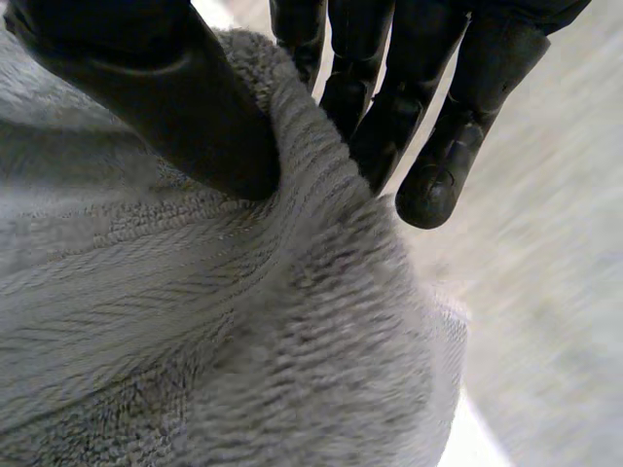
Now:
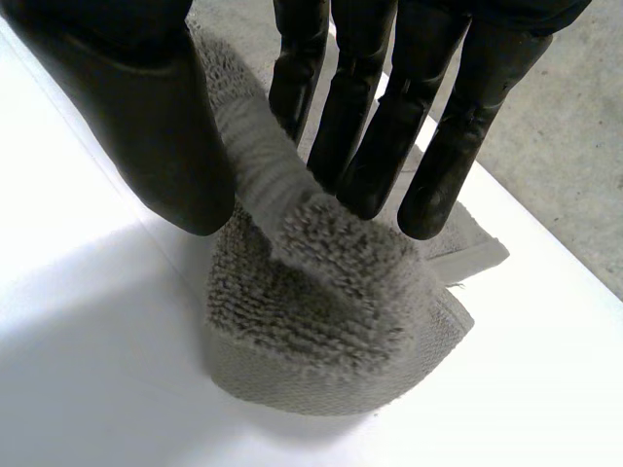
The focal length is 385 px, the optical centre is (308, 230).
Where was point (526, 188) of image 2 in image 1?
[462, 360]
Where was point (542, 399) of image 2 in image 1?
out of view
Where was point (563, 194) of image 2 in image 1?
[496, 377]
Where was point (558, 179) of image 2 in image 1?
[493, 361]
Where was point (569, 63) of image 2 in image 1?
[517, 256]
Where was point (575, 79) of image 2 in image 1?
[520, 272]
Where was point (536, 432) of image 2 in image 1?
out of view
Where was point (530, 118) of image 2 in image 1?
[475, 294]
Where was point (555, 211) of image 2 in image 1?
[486, 392]
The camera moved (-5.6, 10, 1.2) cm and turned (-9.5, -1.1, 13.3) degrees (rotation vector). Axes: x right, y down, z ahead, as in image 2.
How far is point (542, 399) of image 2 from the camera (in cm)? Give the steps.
Match in image 1: out of view, so can't triangulate
Depth by eye ≈ 23.4 cm
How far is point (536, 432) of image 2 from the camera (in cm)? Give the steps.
Match in image 1: out of view, so can't triangulate
Depth by eye ≈ 21.1 cm
